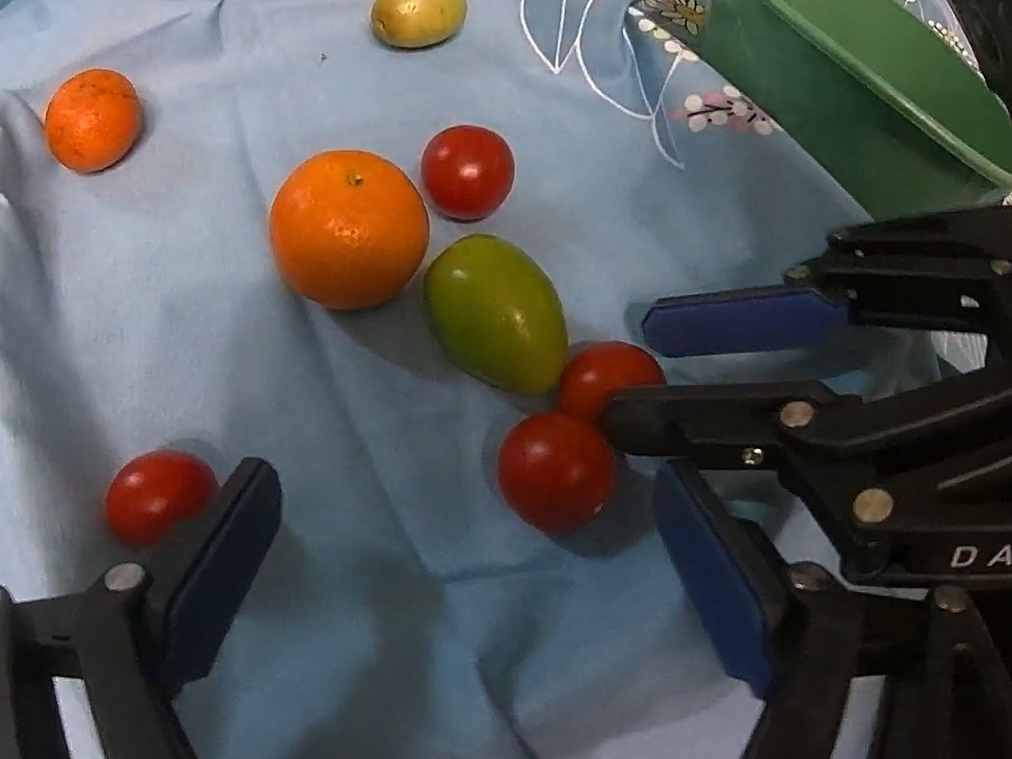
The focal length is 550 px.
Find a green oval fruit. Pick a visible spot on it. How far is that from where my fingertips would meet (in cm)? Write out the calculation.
Where the fingertips would meet: at (474, 462), depth ≈ 13.1 cm
Green oval fruit: at (495, 311), depth ≈ 13.7 cm
Ahead = object depth - fingertip depth = 13.7 - 13.1 = 0.6 cm
Right of the fingertips ≈ 0.5 cm
Down from the fingertips ≈ -3.7 cm
Distance = √(ahead² + right² + down²) = √(0.6² + 0.5² + (-3.7)²) = 3.8 cm
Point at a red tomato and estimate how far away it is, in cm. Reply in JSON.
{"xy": [465, 166], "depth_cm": 16.8}
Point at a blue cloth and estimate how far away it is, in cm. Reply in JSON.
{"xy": [440, 695], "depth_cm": 8.9}
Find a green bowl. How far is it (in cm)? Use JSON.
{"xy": [850, 74], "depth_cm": 14.6}
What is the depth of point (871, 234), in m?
0.131
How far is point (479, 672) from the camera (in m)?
0.090
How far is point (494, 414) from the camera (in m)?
0.151
